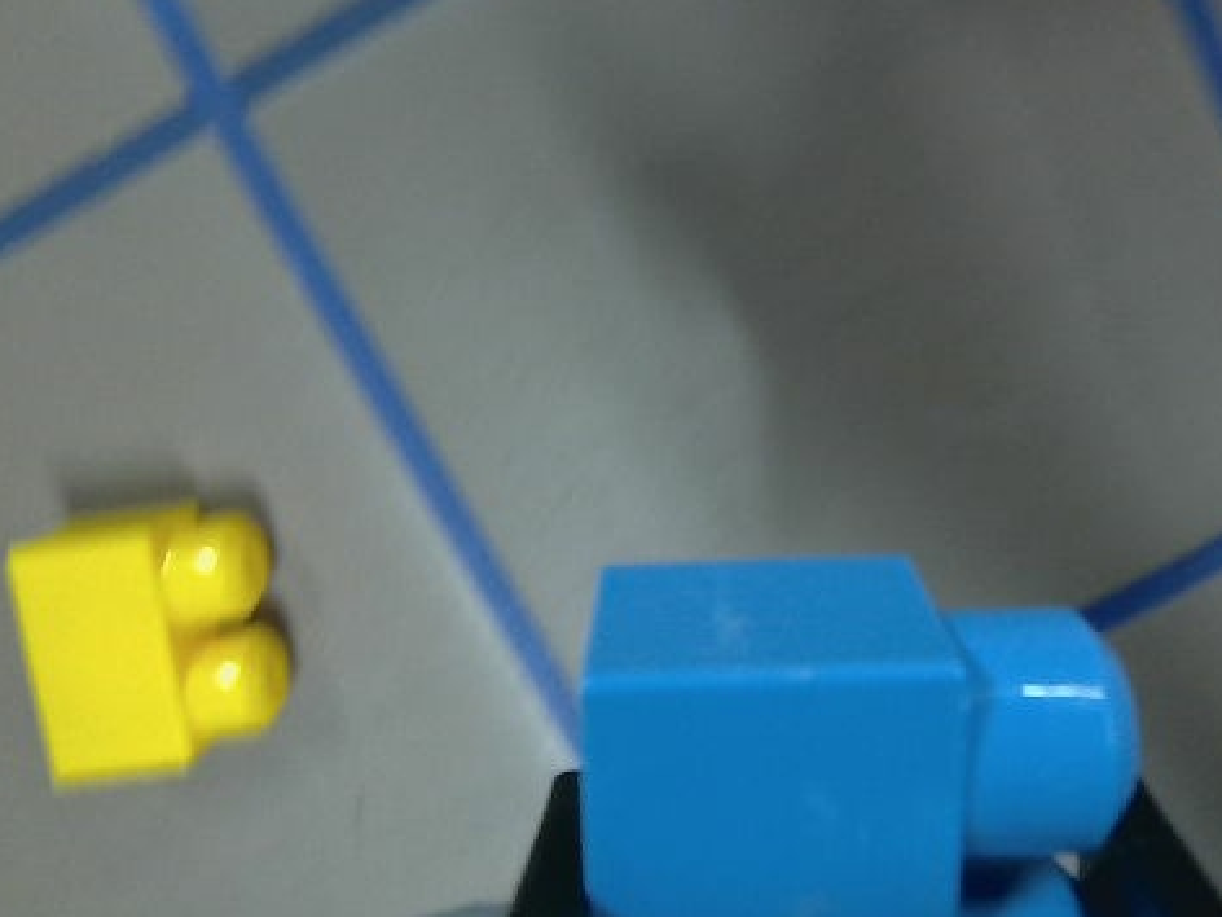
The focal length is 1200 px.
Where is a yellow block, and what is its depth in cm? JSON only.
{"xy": [146, 648], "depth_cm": 31.5}
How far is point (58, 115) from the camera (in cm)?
32.1
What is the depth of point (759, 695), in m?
0.113
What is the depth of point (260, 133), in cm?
32.3
